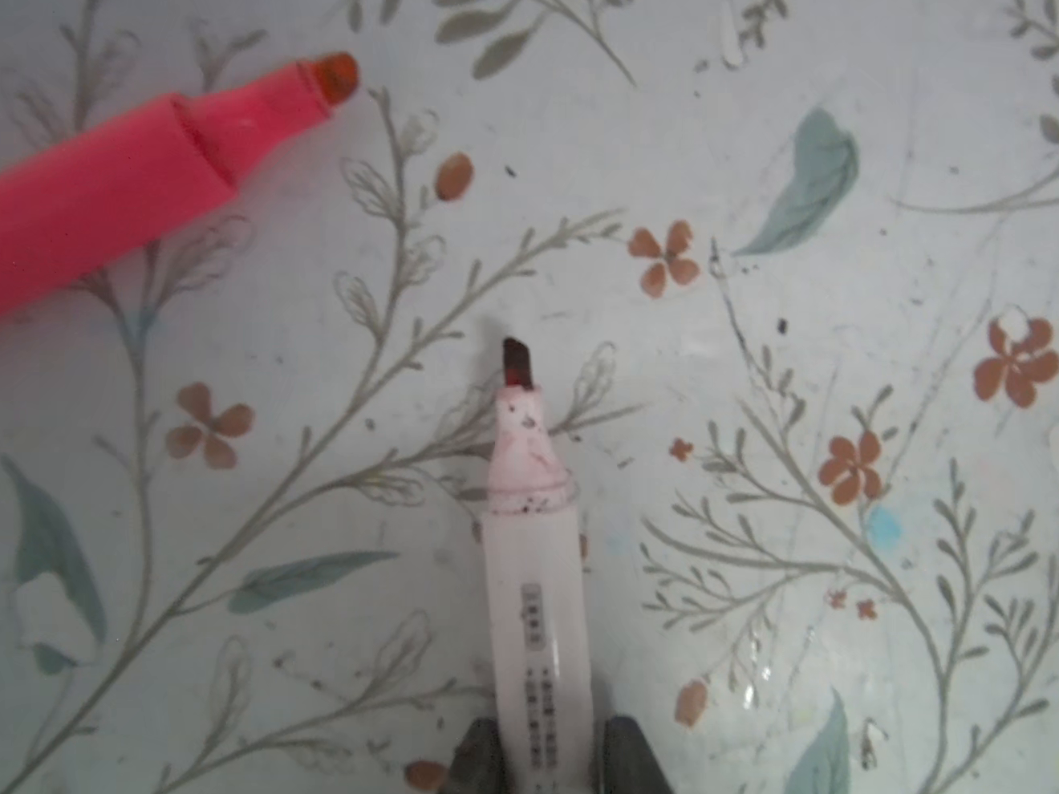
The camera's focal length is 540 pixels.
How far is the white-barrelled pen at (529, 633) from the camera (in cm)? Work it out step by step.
Real size ≈ 1.5 cm
Endpoints: (491, 636), (587, 629)
Size in pixels = sqrt((587 - 491)^2 + (636 - 629)^2) = 96 px
Depth = focal length * real size / size in pixels = 540 * 1.5 / 96 = 8.4 cm
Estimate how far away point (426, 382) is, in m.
0.094
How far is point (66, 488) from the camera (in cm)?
9.1
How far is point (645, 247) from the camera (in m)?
0.095
